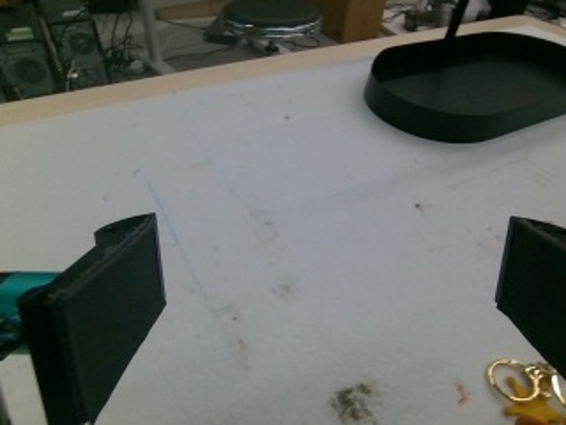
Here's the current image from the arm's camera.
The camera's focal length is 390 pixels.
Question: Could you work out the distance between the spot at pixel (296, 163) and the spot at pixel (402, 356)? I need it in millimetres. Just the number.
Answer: 174

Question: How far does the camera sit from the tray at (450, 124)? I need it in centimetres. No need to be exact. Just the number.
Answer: 34

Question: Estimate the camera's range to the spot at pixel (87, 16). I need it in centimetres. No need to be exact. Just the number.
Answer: 141

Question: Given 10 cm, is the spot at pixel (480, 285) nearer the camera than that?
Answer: no

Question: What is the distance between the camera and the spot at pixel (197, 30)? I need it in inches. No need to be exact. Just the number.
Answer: 89

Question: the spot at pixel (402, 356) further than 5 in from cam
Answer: yes

